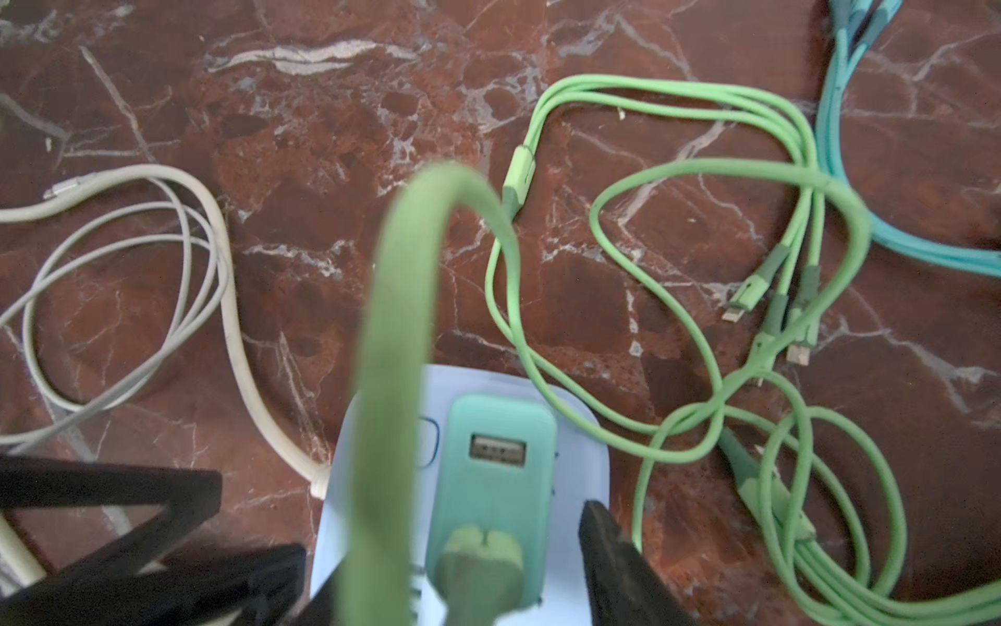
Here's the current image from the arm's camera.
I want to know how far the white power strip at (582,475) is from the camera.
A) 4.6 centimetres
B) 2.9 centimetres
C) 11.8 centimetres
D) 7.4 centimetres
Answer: C
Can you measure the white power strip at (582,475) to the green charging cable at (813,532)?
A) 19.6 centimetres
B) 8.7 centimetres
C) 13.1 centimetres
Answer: B
